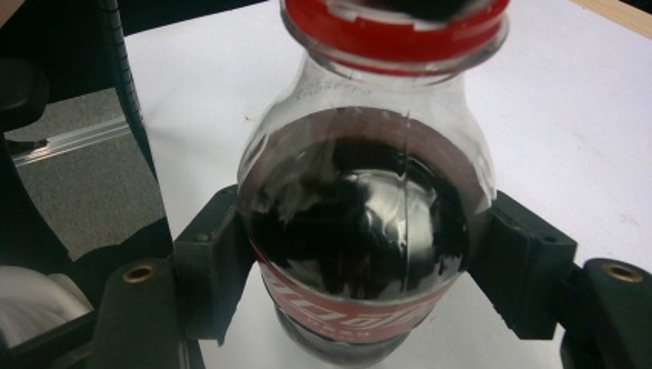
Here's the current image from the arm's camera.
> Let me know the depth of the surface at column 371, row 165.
~7.5 cm
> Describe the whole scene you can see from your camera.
A clear bottle with a red label and a red ring around its neck stands between the two black jaws of my gripper, on a white surface. To the left, beyond the edge of that surface, there are dark objects and a patch of grey floor.
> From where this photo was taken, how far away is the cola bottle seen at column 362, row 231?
~7.3 cm
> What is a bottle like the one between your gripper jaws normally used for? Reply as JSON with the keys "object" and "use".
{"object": "bottle", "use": "holding and pouring a drink"}
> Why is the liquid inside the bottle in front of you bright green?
It isn't green; it's dark, nearly black.
